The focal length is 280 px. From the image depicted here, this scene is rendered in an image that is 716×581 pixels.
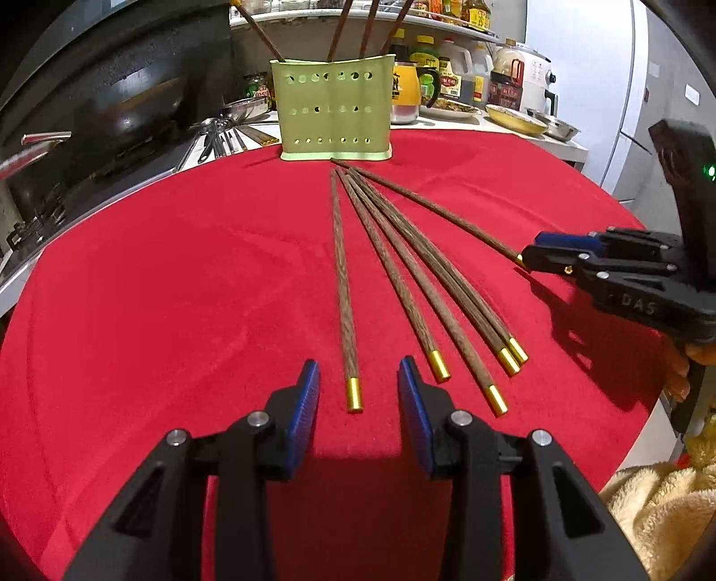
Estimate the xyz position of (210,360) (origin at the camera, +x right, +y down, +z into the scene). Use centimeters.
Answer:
(-8.1, 3.3, 13.5)

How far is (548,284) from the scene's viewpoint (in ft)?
0.56

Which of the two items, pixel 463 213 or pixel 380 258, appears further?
pixel 463 213

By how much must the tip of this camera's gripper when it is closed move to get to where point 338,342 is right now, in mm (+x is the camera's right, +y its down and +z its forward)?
(-10, -13, 13)

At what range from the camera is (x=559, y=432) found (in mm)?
104

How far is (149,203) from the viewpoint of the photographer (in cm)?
26.3

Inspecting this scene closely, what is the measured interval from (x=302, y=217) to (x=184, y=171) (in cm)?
26.2

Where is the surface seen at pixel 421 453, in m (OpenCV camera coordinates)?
(0.020, 0.047, 0.075)

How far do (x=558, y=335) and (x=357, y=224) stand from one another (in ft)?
0.56

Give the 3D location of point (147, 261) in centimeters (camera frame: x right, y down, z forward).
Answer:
(-18.5, -3.5, 19.0)

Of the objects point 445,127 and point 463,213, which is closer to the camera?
point 463,213

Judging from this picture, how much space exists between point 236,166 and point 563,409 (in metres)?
0.41

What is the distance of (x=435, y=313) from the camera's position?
15.5 cm

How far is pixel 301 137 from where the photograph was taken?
0.937ft

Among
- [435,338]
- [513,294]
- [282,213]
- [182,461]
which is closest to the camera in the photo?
[182,461]

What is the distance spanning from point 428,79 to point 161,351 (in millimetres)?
647

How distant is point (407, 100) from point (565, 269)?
1.432 feet

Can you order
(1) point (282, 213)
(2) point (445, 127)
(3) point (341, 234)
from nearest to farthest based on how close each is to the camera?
(3) point (341, 234)
(1) point (282, 213)
(2) point (445, 127)

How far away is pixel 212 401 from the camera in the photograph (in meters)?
0.12

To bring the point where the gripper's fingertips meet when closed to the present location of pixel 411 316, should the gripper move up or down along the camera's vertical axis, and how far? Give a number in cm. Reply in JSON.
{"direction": "up", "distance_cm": 2.6}

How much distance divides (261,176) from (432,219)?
19.6 cm

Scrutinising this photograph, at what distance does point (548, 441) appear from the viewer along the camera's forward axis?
60 millimetres

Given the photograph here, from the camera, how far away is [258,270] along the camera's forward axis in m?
0.18

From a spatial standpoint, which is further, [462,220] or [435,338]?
[462,220]

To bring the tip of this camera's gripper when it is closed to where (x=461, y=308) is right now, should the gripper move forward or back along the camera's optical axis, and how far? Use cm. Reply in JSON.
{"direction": "forward", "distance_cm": 2.6}

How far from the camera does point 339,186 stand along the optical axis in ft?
0.84

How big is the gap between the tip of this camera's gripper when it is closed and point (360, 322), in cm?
3.2
